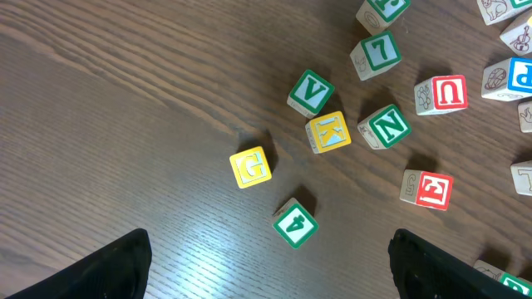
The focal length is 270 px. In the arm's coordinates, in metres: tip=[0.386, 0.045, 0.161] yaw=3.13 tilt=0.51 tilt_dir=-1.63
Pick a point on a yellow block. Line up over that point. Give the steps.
Yellow block: at (250, 166)
Spot straight below the gripper: (262, 194)
Gap right in the picture: about -0.010 m
Gap up in the picture: about 0.027 m
Picture right, in the arm's axes = (cos(yaw), sin(yaw)) = (cos(3.13), sin(3.13)) = (-1.000, 0.012)
Picture up, in the arm's axes = (-sin(yaw), cos(yaw)) = (-0.012, -1.000)
Move = gap right * picture right + gap up * picture up = -0.010 * (-1.000, 0.012) + 0.027 * (-0.012, -1.000) = (0.010, -0.027) m
New position = tip + move = (0.386, 0.045) + (0.010, -0.027) = (0.396, 0.018) m
Distance to move = sqrt(0.010^2 + (-0.027)^2) = 0.029 m
Already lined up (within 0.02 m)? 0.029 >= 0.02, so no
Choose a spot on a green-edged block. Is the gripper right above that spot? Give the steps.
Green-edged block: at (296, 227)
Spot straight below the gripper: (262, 194)
Gap right in the picture: about 0.029 m
Gap up in the picture: about -0.025 m
Picture right, in the arm's axes = (cos(yaw), sin(yaw)) = (cos(3.13), sin(3.13)) = (-1.000, 0.012)
Picture up, in the arm's axes = (-sin(yaw), cos(yaw)) = (-0.012, -1.000)
Move = gap right * picture right + gap up * picture up = 0.029 * (-1.000, 0.012) + (-0.025) * (-0.012, -1.000) = (-0.029, 0.025) m
New position = tip + move = (0.386, 0.045) + (-0.029, 0.025) = (0.357, 0.070) m
Distance to move = sqrt((-0.029)^2 + 0.025^2) = 0.038 m
Lined up (within 0.02 m)? 0.038 >= 0.02, so no
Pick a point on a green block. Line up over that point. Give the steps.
Green block: at (388, 124)
Spot straight below the gripper: (262, 194)
Gap right in the picture: about 0.109 m
Gap up in the picture: about 0.064 m
Picture right, in the arm's axes = (cos(yaw), sin(yaw)) = (cos(3.13), sin(3.13)) = (-1.000, 0.012)
Picture up, in the arm's axes = (-sin(yaw), cos(yaw)) = (-0.012, -1.000)
Move = gap right * picture right + gap up * picture up = 0.109 * (-1.000, 0.012) + 0.064 * (-0.012, -1.000) = (-0.110, -0.063) m
New position = tip + move = (0.386, 0.045) + (-0.110, -0.063) = (0.276, -0.018) m
Distance to move = sqrt((-0.110)^2 + (-0.063)^2) = 0.127 m
Already lined up (within 0.02 m)? 0.127 >= 0.02, so no
